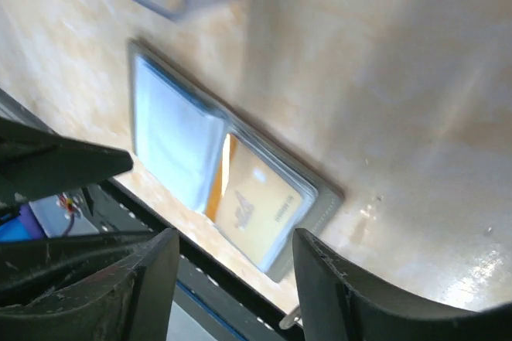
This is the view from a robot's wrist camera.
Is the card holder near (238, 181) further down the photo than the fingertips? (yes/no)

no

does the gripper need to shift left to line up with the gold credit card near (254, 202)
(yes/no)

no

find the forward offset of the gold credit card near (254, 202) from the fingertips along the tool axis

4.1 cm

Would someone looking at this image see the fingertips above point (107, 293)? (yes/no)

yes

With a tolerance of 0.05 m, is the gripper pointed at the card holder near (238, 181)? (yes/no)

yes

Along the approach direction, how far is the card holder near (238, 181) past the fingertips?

5.1 cm

